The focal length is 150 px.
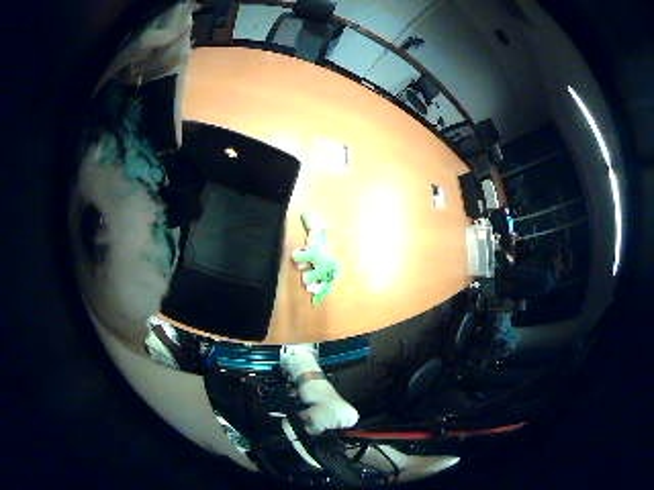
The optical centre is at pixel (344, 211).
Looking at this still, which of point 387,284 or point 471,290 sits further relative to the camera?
point 471,290

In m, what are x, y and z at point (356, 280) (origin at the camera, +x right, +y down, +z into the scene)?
(0.038, 0.267, 0.530)

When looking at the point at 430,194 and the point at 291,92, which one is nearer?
the point at 291,92

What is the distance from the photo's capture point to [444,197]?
1.00 metres

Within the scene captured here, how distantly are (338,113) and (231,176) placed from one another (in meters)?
0.59

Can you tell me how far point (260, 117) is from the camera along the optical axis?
492 millimetres

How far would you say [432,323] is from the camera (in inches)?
66.28

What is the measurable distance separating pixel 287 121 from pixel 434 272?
1063 mm

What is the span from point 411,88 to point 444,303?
3.57 m

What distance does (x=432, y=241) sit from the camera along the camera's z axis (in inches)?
31.67

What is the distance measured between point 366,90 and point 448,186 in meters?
0.96

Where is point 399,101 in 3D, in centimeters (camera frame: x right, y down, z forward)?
(99.0, -200.6, 237.3)

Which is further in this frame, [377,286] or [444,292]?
[444,292]

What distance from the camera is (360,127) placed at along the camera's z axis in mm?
736

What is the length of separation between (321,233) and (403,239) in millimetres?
427

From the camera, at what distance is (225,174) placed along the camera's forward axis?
31.8 cm

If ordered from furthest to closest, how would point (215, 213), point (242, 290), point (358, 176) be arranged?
1. point (358, 176)
2. point (215, 213)
3. point (242, 290)

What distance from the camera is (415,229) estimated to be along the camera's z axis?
750 millimetres

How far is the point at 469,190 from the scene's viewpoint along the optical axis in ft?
3.66

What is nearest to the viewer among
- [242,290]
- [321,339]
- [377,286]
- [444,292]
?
[242,290]

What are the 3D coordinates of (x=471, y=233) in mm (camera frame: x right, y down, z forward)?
(1034, 209, 1028)

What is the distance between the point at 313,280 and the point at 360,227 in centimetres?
27.6

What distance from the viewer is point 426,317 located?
1652 mm
